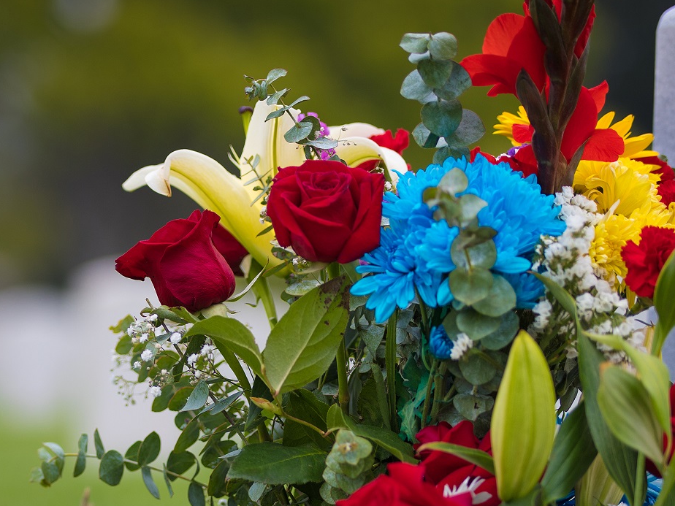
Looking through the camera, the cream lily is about 36.7 inches away.
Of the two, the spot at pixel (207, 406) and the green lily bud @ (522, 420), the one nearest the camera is the green lily bud @ (522, 420).
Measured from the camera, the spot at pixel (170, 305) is 34.9 inches away.
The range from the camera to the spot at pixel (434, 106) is 34.1 inches.
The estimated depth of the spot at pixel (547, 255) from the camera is 32.5 inches.
